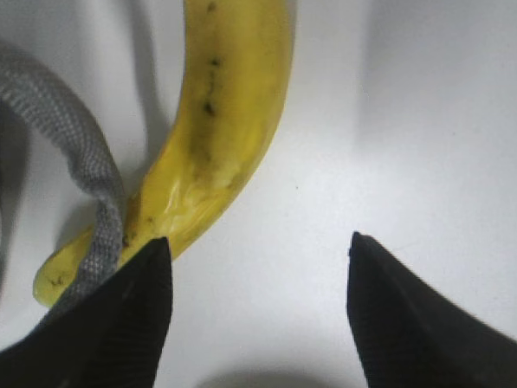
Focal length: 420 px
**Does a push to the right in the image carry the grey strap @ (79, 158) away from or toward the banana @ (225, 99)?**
Toward

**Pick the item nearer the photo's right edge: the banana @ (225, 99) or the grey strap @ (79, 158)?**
The banana

